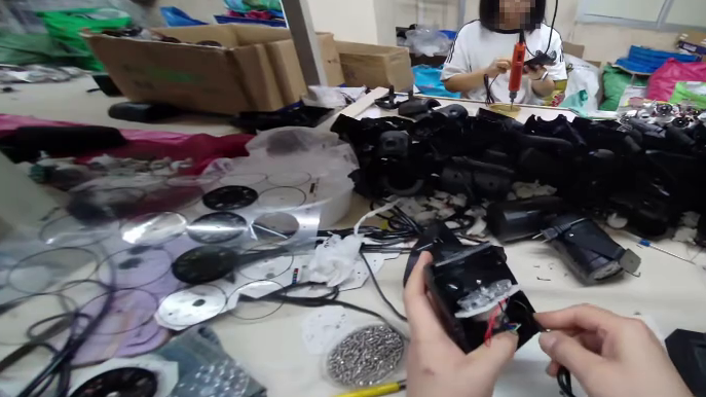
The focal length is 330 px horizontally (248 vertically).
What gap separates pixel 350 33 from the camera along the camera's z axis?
1638mm

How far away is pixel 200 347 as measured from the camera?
1.346 ft

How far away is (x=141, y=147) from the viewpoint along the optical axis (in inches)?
34.38

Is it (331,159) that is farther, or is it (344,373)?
(331,159)

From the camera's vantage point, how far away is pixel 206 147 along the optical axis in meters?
0.771

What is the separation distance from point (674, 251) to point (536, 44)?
103.6 centimetres

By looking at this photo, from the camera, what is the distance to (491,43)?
1.026 meters

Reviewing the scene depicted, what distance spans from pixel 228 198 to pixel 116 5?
3347 mm

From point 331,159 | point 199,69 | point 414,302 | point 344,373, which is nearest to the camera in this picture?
point 414,302

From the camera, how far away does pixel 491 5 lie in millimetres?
863

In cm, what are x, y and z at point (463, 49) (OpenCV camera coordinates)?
(35.4, -70.2, 106.4)

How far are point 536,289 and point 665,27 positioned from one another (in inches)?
131.08

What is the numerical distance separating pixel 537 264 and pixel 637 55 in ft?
9.267

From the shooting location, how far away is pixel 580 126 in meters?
0.650

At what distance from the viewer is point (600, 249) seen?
32.2 centimetres

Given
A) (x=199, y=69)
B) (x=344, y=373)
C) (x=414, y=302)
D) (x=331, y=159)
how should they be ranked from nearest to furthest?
1. (x=414, y=302)
2. (x=344, y=373)
3. (x=331, y=159)
4. (x=199, y=69)

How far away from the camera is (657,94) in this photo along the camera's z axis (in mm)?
1690

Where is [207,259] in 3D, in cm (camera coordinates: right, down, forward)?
(-13.2, 7.9, 44.8)

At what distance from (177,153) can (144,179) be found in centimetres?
9.6

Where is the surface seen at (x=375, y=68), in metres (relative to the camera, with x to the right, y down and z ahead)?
(0.066, -0.599, 1.172)

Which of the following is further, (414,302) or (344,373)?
(344,373)

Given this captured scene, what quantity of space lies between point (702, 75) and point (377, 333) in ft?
9.154
